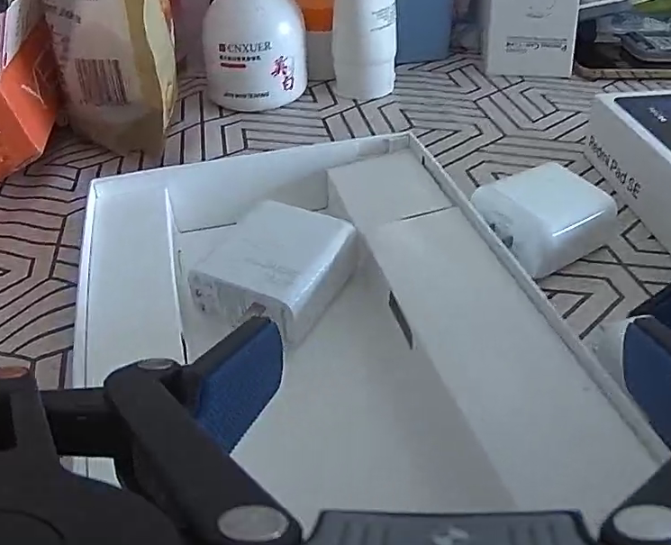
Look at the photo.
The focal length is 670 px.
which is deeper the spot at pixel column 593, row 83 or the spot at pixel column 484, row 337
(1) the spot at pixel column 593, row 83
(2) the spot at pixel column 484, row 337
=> 1
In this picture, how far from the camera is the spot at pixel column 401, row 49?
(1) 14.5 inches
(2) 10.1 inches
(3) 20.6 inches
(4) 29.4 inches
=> 3
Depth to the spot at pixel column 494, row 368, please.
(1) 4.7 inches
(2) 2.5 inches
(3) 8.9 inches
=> 3
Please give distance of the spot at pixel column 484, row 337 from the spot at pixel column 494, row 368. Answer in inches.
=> 0.6 inches.
